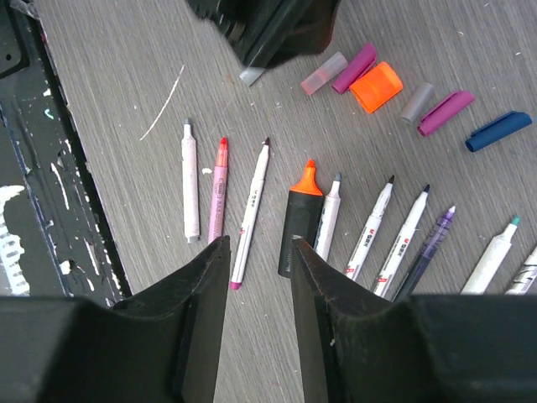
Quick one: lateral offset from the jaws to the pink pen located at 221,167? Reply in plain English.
Probably 3.5 cm left.
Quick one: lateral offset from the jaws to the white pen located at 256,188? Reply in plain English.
Probably 0.4 cm left.
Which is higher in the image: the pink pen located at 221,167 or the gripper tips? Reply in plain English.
In the image, the pink pen located at 221,167 appears higher than the gripper tips.
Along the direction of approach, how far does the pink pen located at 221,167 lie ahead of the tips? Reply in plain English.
Looks like 12.5 cm.
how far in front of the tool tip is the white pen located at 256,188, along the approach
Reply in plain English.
10.8 cm forward.
